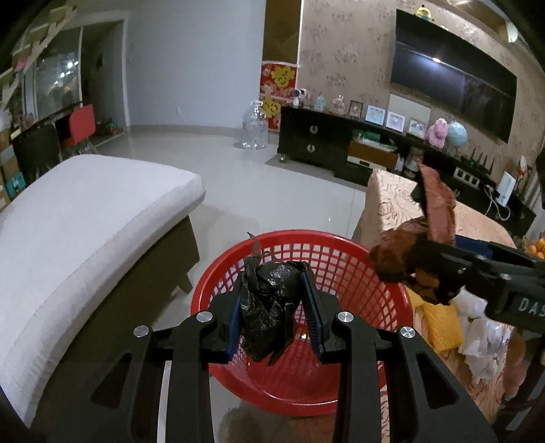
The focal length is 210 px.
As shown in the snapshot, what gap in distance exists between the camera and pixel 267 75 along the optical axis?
1.521m

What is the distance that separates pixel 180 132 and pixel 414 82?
245.3cm

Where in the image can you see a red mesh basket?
[306,235]

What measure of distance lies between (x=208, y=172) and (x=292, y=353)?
135.6cm

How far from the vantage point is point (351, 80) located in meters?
1.318

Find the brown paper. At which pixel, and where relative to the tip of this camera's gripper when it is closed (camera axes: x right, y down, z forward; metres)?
[402, 265], offset (0.093, -0.007, -0.001)

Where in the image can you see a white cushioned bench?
(84,221)

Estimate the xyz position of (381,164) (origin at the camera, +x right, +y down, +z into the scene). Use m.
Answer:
(0.759, -0.435, 1.295)

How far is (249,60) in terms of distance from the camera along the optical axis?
1.506 metres

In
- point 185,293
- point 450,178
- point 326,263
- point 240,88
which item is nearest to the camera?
point 326,263

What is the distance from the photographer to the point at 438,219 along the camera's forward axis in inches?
4.00

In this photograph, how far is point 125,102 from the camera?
7.542ft

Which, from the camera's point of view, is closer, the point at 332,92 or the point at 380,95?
the point at 380,95

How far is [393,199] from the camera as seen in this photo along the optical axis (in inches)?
18.62

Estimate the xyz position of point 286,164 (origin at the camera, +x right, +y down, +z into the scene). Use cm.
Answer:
(10.3, -46.6, 153.7)

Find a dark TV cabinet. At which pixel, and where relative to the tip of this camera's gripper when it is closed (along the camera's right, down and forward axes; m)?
(323,146), offset (0.347, -0.585, 1.218)

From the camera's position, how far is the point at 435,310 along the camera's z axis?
0.715ft

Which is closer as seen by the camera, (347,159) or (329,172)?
(347,159)

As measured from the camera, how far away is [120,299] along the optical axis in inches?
12.73

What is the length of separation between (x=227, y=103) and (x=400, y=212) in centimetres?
205.5

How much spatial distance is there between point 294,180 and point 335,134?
1.406 ft

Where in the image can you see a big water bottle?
[254,130]

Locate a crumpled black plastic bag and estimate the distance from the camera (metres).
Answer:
[269, 316], 0.095 metres
